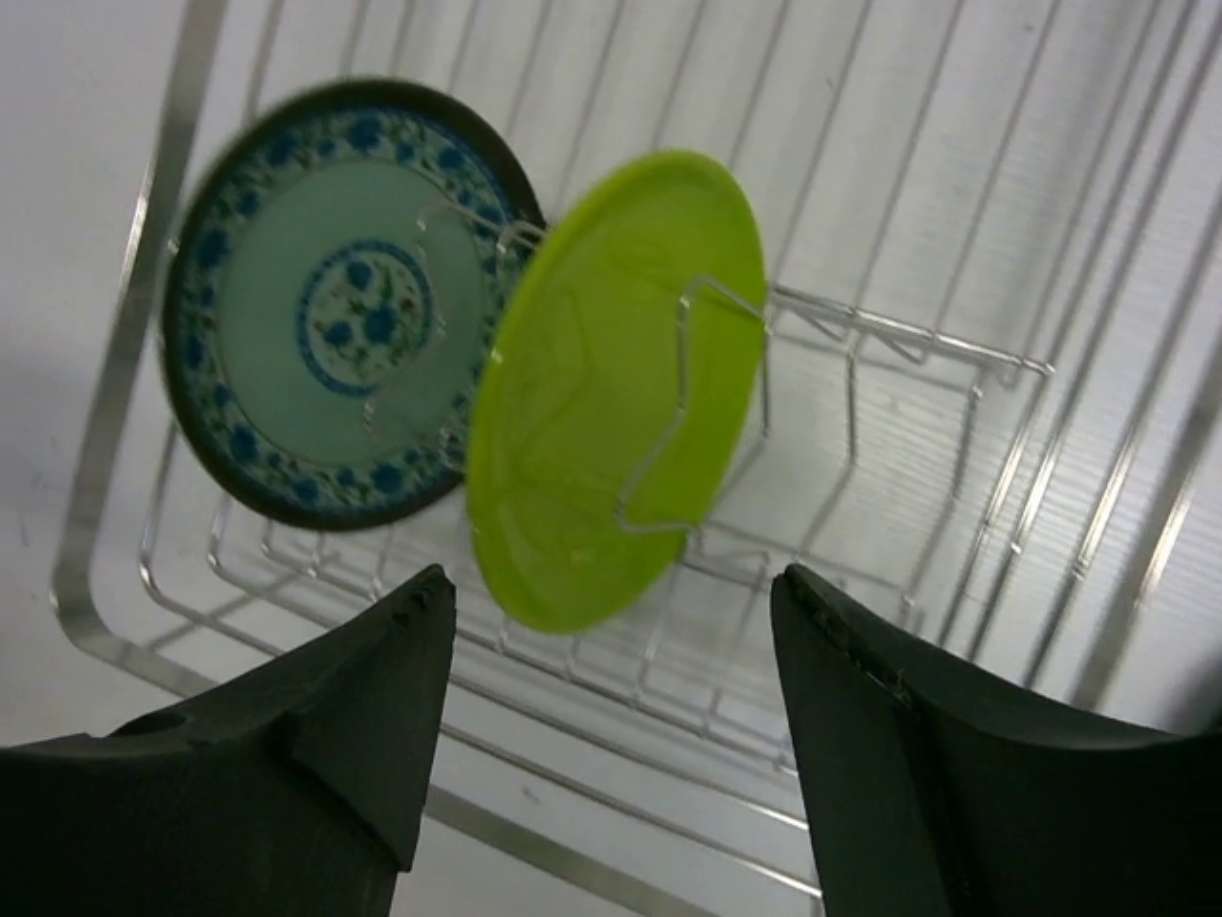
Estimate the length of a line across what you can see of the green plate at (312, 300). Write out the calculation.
Physical size ≈ 13.8 cm
Edges: (267, 514), (405, 82)
Size in pixels = √((405 − 267)² + (514 − 82)²) = 454 px
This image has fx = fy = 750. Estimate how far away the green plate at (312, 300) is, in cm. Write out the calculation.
Depth = focal length × physical size / size in pixels = 750 × 13.8 / 454 = 22.8 cm
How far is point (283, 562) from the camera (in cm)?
35.0
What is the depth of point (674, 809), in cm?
31.5
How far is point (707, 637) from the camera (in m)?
0.308
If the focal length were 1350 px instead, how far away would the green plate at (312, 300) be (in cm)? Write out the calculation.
Depth = focal length × physical size / size in pixels = 1350 × 13.8 / 454 = 41.0 cm
